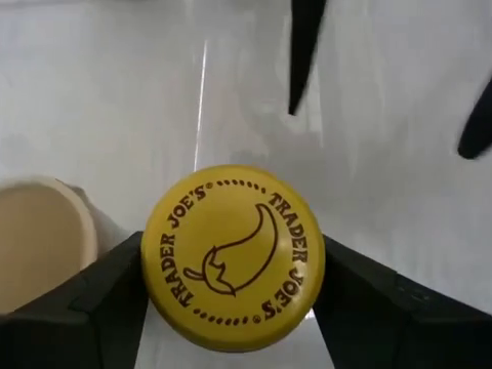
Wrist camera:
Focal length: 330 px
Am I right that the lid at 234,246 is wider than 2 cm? yep
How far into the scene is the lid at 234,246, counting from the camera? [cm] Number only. 8.2
